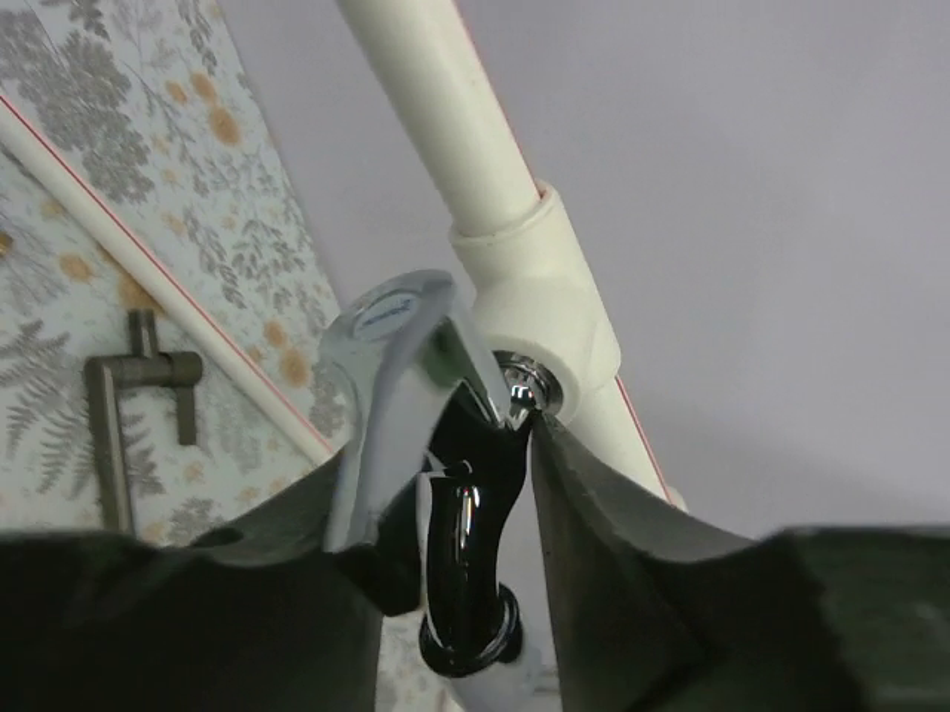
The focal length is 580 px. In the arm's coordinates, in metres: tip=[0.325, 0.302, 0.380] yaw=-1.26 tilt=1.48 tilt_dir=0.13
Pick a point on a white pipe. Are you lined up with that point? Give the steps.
White pipe: at (417, 45)
Spot straight below the gripper: (464, 426)
Offset right in the picture ≈ -0.056 m
Offset up in the picture ≈ 0.068 m
Picture right, in the arm's axes = (cos(yaw), sin(yaw)) = (cos(-1.26), sin(-1.26)) = (0.306, -0.952)
Picture up, in the arm's axes = (-sin(yaw), cos(yaw)) = (0.952, 0.306)
Move = offset right * picture right + offset up * picture up = -0.056 * (0.306, -0.952) + 0.068 * (0.952, 0.306) = (0.048, 0.074) m
Target = tip + move = (0.325, 0.302) + (0.048, 0.074) = (0.373, 0.376) m
Distance to move = sqrt(0.048^2 + 0.074^2) = 0.088 m
Lined up (within 0.02 m)? 0.088 >= 0.02, so no
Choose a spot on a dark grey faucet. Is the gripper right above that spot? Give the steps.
Dark grey faucet: at (146, 367)
Spot straight below the gripper: (464, 426)
Offset right in the picture ≈ 0.114 m, ignoring height (the point only appears left of the landing spot because of the viewpoint)
Offset up in the picture ≈ 0.147 m
Picture right, in the arm's axes = (cos(yaw), sin(yaw)) = (cos(-1.26), sin(-1.26)) = (0.306, -0.952)
Picture up, in the arm's axes = (-sin(yaw), cos(yaw)) = (0.952, 0.306)
Move = offset right * picture right + offset up * picture up = 0.114 * (0.306, -0.952) + 0.147 * (0.952, 0.306) = (0.175, -0.064) m
Target = tip + move = (0.325, 0.302) + (0.175, -0.064) = (0.500, 0.238) m
Distance to move = sqrt(0.175^2 + (-0.064)^2) = 0.186 m
Lined up (within 0.02 m)? 0.186 >= 0.02, so no
